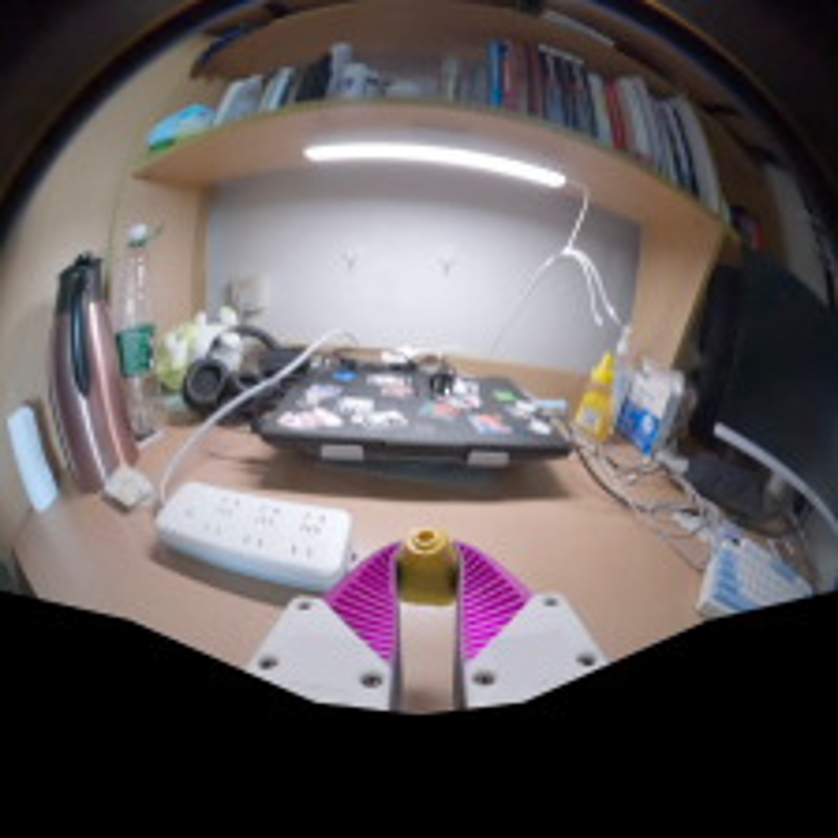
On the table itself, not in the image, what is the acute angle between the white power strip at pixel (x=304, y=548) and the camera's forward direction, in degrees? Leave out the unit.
88

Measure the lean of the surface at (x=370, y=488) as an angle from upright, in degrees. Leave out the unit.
90

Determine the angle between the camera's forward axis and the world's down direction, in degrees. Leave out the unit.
65

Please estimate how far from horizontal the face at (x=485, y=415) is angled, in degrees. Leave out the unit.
0

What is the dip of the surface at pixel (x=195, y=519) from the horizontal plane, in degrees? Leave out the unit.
0

